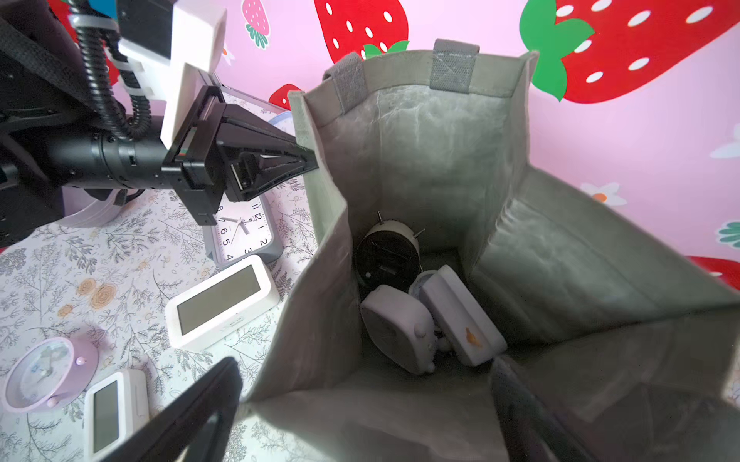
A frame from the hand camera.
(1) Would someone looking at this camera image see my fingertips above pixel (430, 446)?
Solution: yep
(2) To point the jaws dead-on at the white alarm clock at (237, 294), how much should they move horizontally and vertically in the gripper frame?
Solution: 18.3 centimetres to the left; 15.5 centimetres down
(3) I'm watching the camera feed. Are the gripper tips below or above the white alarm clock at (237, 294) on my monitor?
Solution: below
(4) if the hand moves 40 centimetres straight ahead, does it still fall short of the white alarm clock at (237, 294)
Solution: nope
